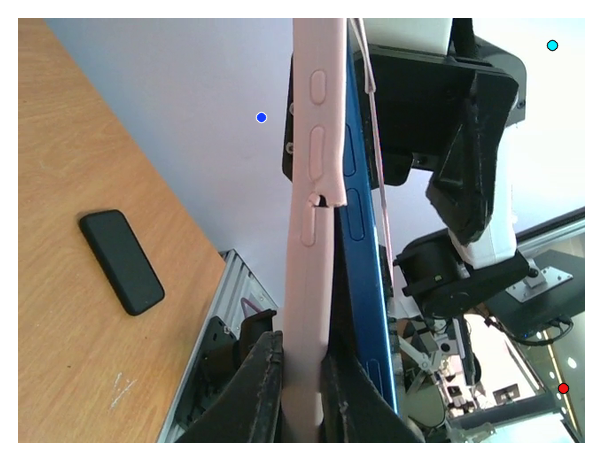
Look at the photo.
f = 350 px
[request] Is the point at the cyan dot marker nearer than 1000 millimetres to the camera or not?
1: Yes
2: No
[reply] 1: Yes
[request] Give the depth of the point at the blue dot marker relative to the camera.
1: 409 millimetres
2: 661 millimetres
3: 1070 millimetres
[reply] 2: 661 millimetres
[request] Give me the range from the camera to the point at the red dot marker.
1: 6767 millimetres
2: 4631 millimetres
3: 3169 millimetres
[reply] 3: 3169 millimetres
